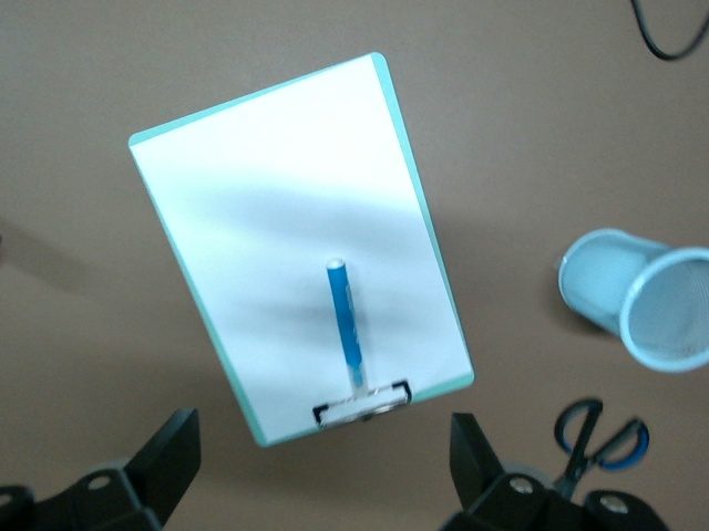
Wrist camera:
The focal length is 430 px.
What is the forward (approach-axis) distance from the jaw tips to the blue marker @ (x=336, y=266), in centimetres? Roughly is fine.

22

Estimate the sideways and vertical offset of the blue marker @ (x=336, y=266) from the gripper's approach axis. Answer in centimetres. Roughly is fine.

left: 1; up: 4

